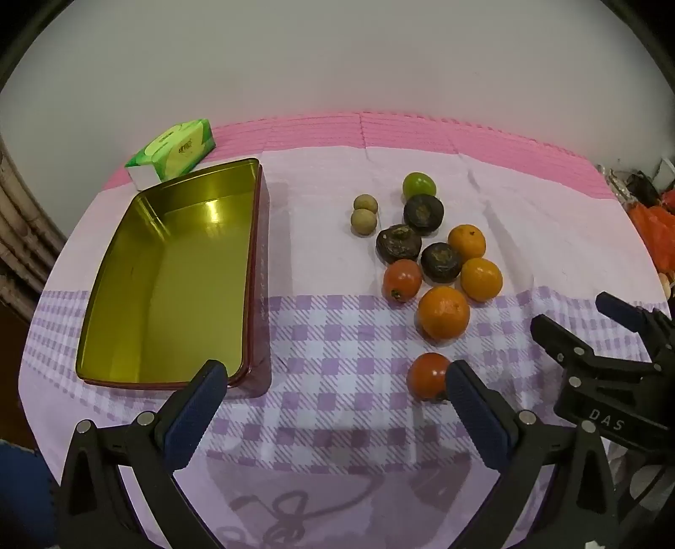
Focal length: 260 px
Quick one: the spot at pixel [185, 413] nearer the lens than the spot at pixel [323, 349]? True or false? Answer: True
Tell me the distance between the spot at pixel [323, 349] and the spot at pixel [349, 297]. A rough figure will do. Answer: I'd say 48 mm.
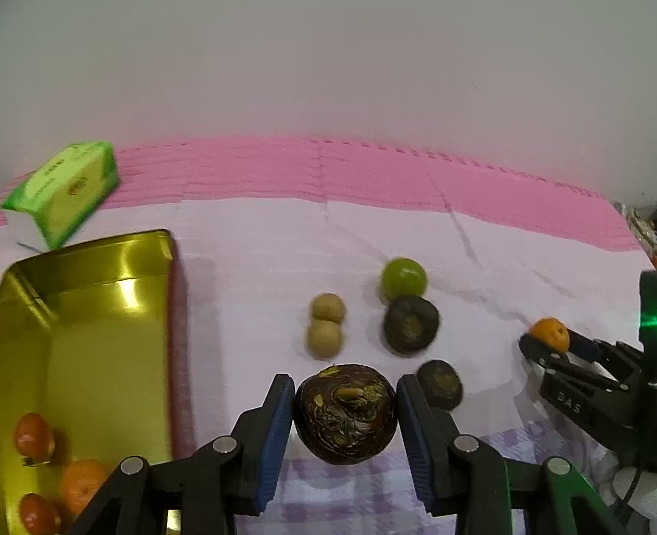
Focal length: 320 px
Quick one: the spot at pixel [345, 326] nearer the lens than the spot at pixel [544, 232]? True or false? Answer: True
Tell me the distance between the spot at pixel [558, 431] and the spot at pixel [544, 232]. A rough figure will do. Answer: I'd say 280 mm.
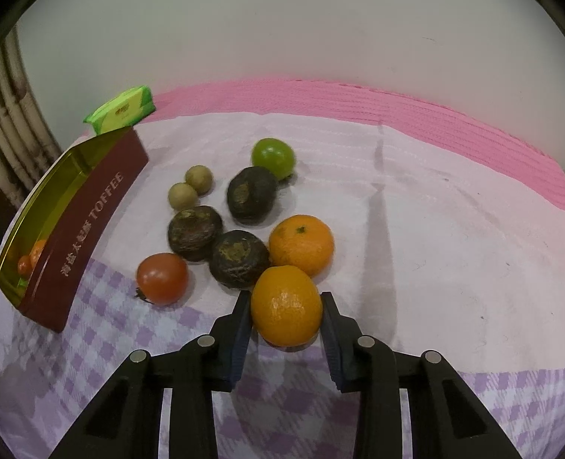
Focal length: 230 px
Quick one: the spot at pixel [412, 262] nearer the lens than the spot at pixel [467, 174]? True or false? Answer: True
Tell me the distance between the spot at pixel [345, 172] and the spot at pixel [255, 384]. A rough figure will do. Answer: I'd say 170 mm.
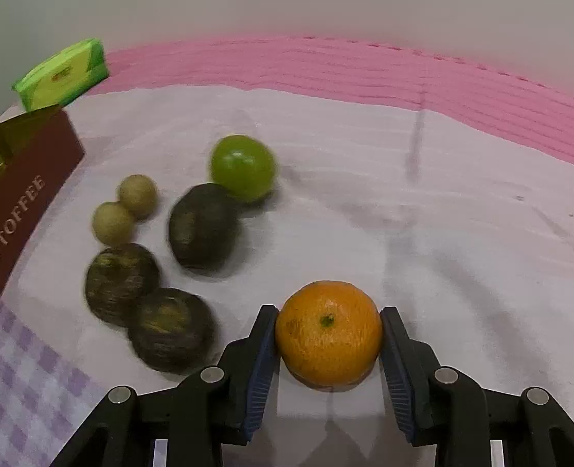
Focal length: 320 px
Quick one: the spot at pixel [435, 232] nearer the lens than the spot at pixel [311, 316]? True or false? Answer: False
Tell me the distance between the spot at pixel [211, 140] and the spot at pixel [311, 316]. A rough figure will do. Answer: I'd say 157 mm.
